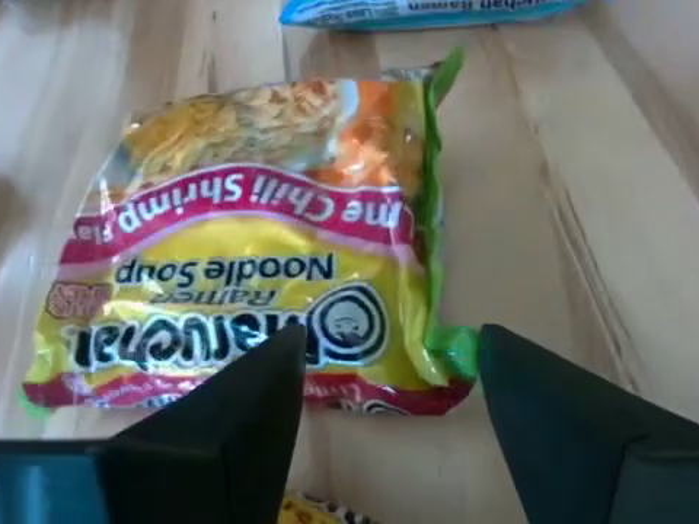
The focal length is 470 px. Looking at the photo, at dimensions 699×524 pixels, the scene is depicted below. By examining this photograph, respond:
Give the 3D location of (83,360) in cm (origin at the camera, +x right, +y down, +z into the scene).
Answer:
(-7.3, 2.7, 13.0)

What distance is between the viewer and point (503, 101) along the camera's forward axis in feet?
0.604

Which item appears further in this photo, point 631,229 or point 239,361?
point 631,229

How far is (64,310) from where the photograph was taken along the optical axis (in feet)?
0.446

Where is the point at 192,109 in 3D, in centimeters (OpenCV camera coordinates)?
(-5.3, -5.2, 16.1)

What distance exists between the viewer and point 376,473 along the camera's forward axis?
125mm

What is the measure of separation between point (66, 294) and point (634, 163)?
0.608 ft

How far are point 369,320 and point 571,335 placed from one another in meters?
0.062

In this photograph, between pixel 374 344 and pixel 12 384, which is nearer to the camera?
pixel 374 344

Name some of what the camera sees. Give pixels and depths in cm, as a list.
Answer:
- lime chili shrimp packet (251,249): 13.1 cm

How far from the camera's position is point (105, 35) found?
0.895ft

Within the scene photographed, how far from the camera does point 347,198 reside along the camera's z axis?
13.1cm

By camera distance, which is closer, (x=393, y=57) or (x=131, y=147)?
(x=131, y=147)

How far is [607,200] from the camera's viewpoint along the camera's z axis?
153 millimetres

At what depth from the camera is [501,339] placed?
0.317ft

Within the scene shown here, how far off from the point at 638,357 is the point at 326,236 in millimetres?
91

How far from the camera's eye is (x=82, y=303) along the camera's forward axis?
0.137 metres

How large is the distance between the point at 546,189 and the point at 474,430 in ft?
0.278
